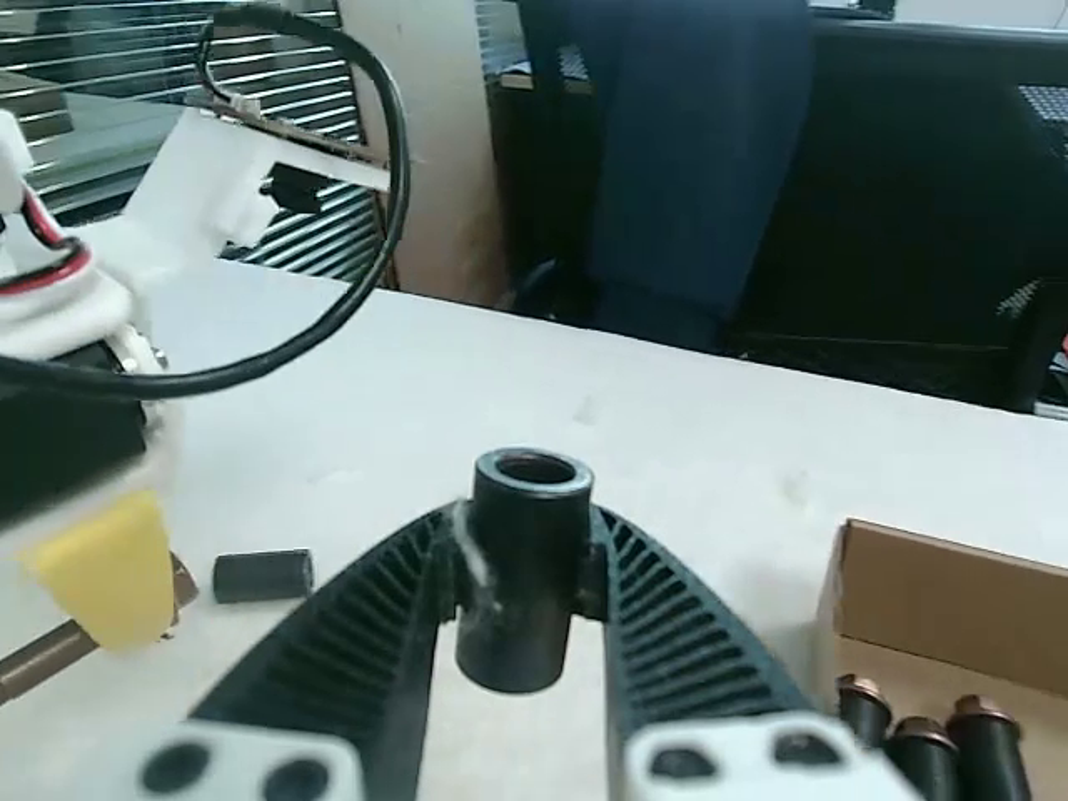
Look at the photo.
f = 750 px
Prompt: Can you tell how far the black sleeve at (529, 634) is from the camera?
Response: I'd say 0.125 m.

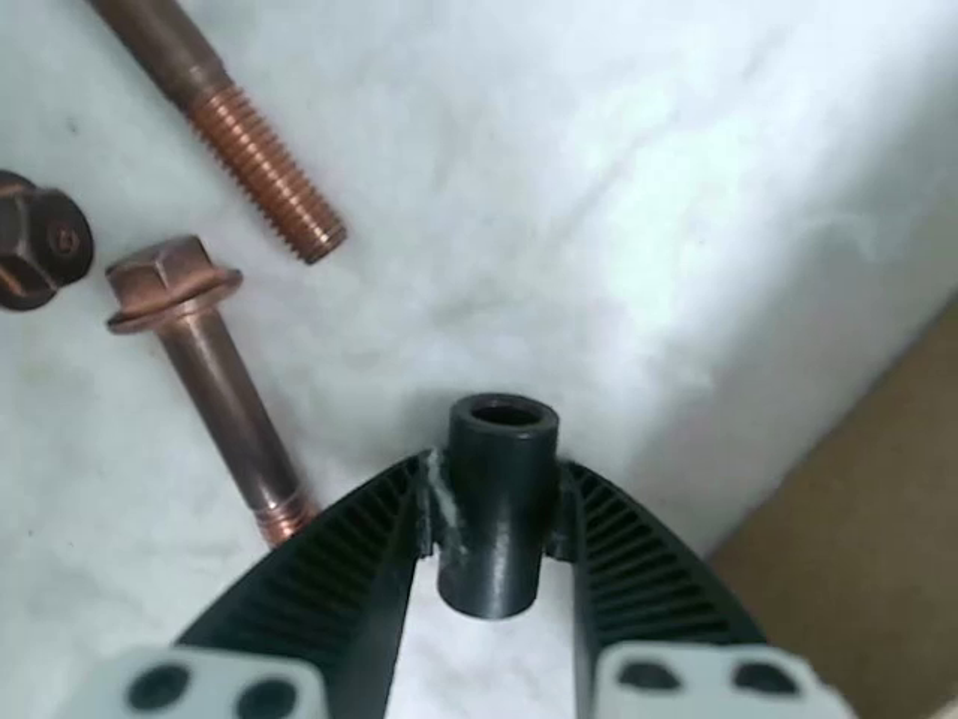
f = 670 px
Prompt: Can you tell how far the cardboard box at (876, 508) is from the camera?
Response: I'd say 0.116 m.

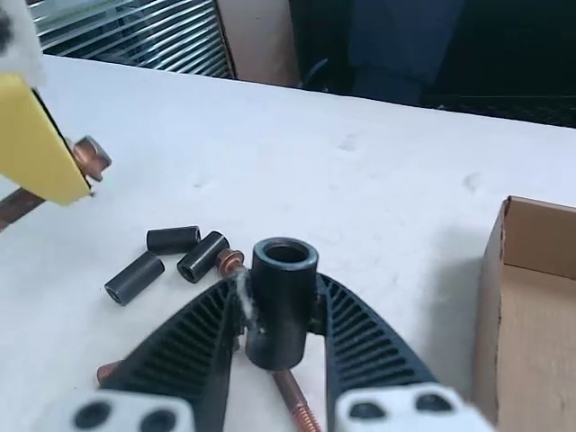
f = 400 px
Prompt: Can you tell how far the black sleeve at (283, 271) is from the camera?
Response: I'd say 0.114 m.

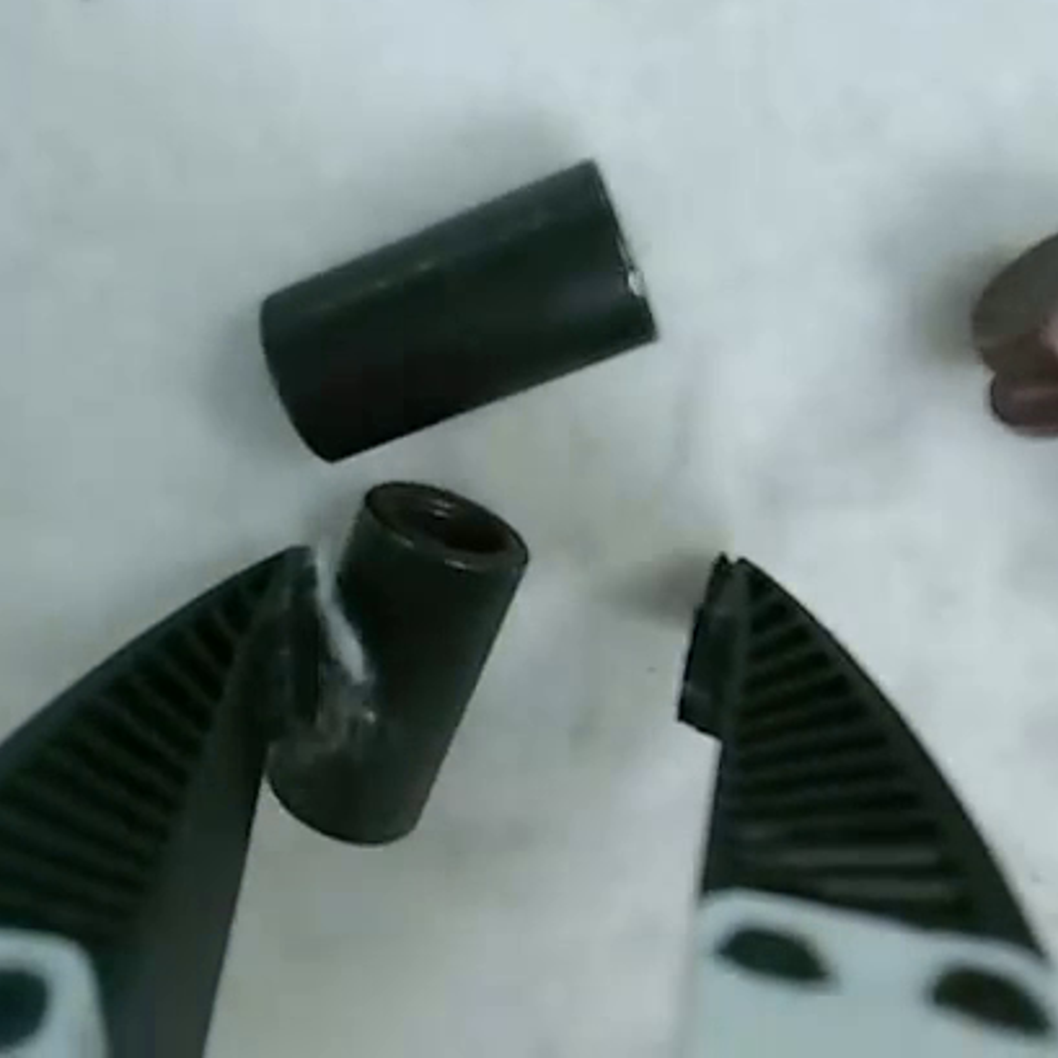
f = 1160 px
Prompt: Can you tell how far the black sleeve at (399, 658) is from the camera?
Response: I'd say 0.127 m.

